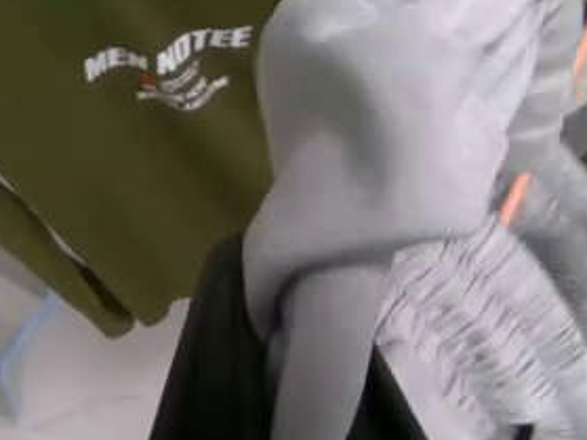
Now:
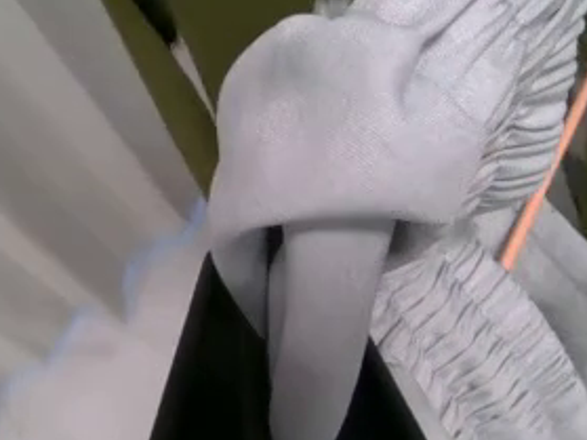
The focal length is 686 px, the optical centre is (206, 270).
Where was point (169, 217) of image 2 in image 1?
[27, 302]
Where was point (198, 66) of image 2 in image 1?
out of view
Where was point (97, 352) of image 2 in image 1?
out of view
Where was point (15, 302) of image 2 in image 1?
out of view
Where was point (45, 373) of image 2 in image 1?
out of view
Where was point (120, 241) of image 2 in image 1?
out of view
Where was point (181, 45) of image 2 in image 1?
out of view
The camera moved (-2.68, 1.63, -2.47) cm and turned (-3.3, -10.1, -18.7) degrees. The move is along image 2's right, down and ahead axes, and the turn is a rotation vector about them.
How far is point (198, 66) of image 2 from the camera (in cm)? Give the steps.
Same point in image 1: out of view, so can't triangulate
Depth by eye ~ 56.8 cm
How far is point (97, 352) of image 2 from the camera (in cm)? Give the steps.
Same point in image 1: out of view, so can't triangulate
Depth by eye ~ 142.5 cm
